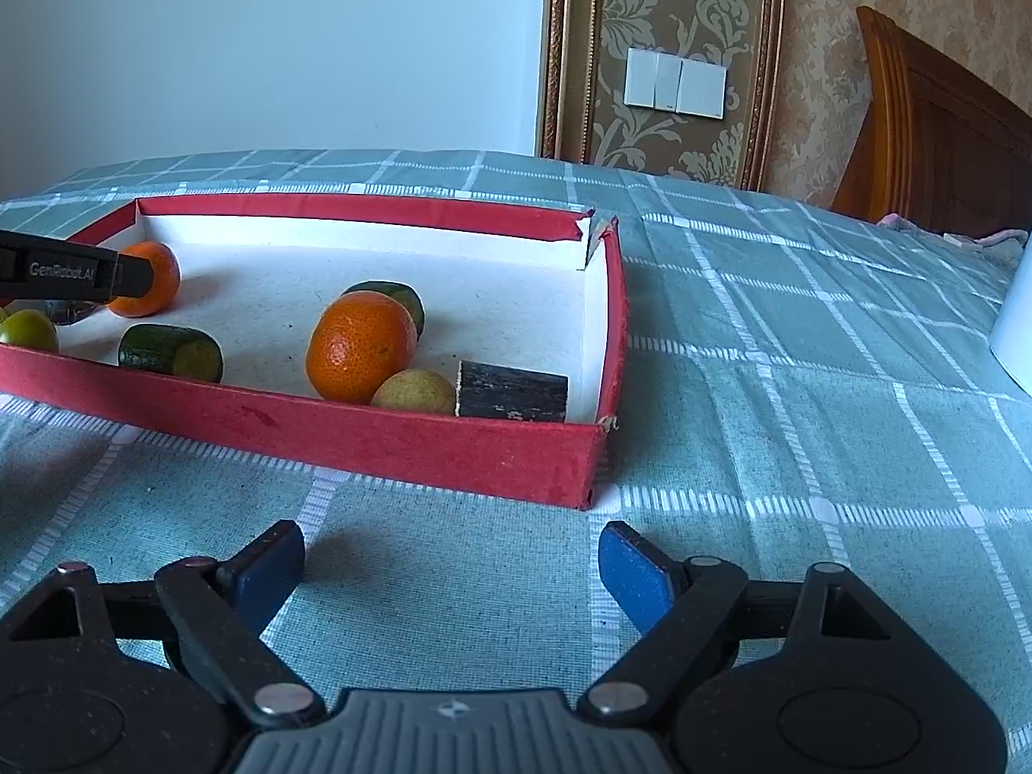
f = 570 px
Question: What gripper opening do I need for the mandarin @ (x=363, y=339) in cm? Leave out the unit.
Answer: 4.3

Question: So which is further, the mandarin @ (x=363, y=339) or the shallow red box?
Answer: shallow red box

